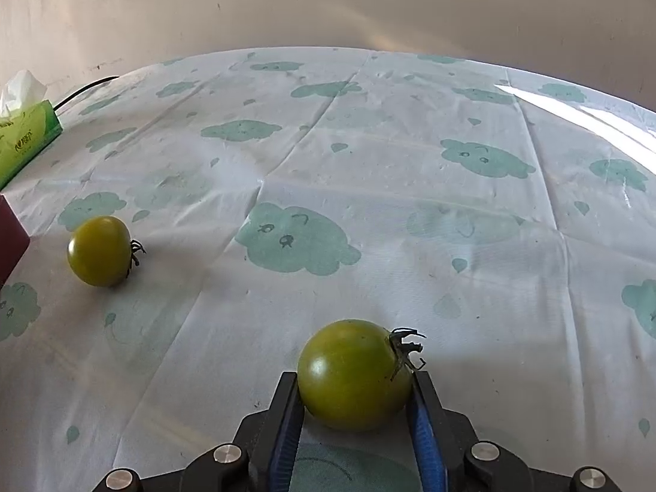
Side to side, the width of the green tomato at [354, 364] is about 3.4 centimetres.
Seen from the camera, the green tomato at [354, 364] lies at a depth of 10.1 centimetres.
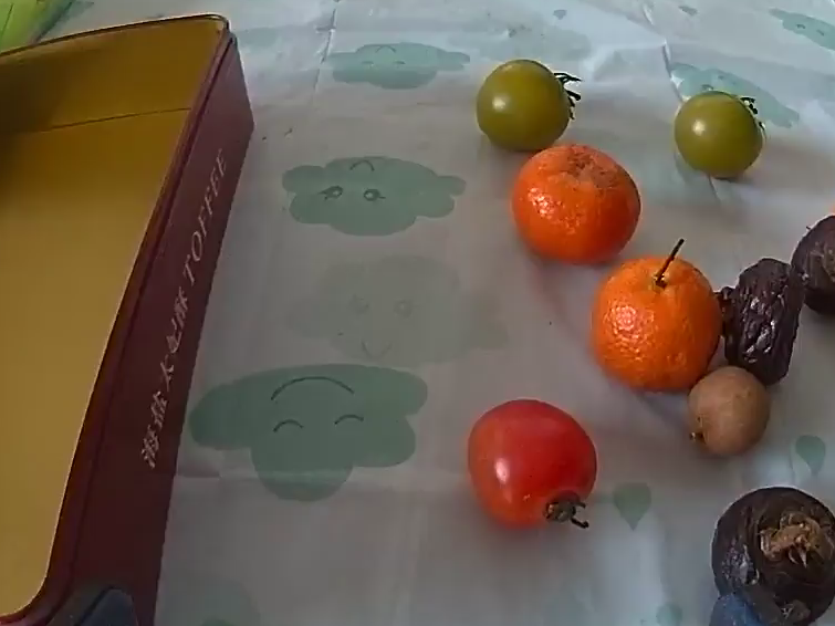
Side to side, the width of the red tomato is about 3.2 centimetres.
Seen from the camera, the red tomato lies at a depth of 15.9 centimetres.
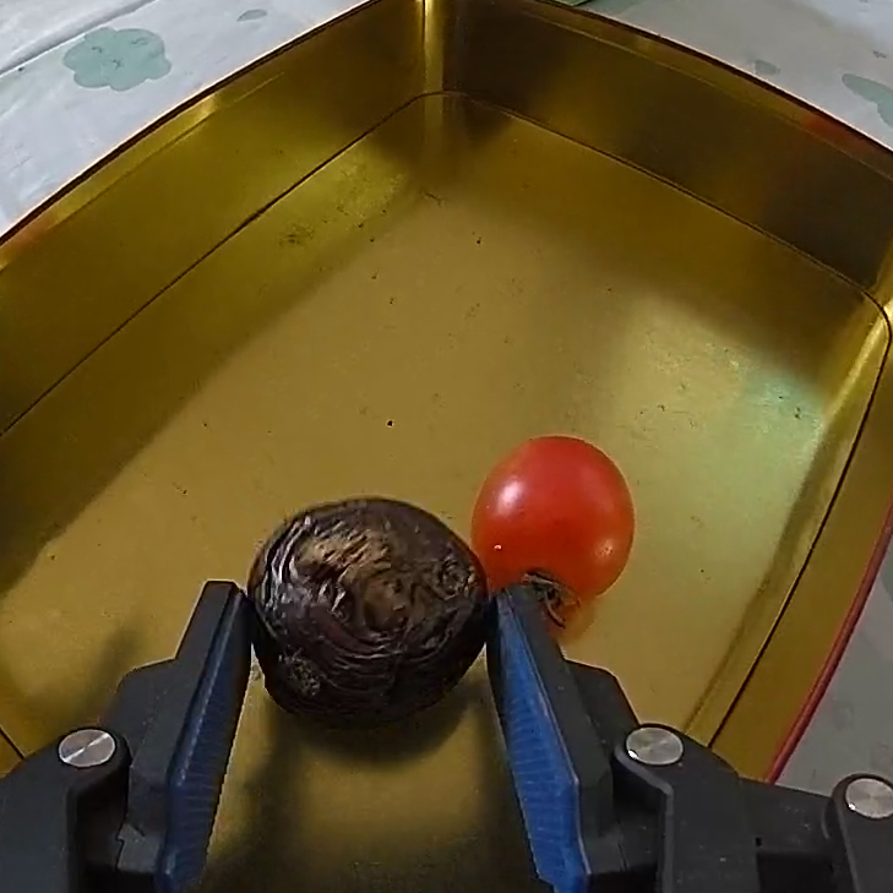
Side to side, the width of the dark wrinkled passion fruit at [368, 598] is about 3.3 centimetres.
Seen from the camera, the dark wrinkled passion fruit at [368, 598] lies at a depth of 10.3 centimetres.
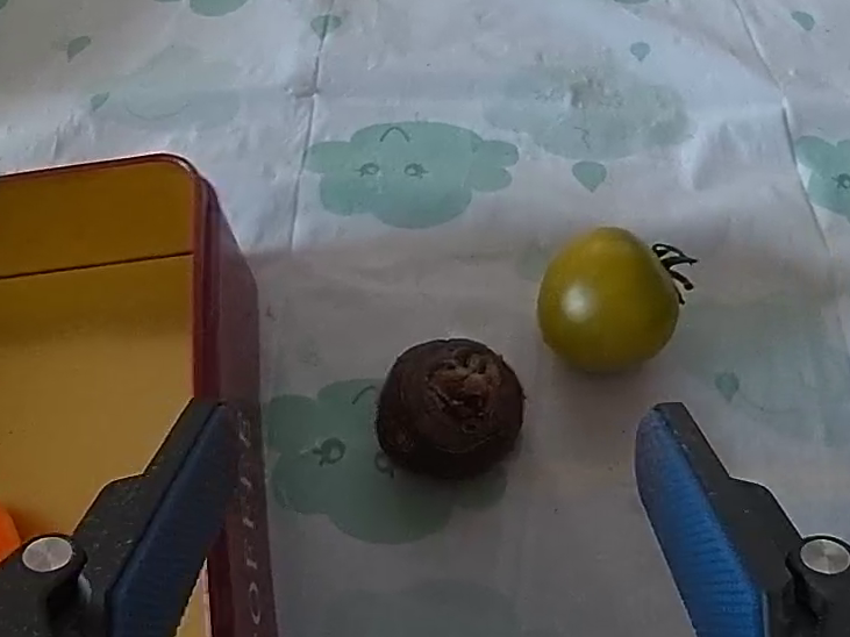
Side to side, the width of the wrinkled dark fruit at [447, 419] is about 3.5 centimetres.
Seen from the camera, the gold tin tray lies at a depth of 19.5 centimetres.
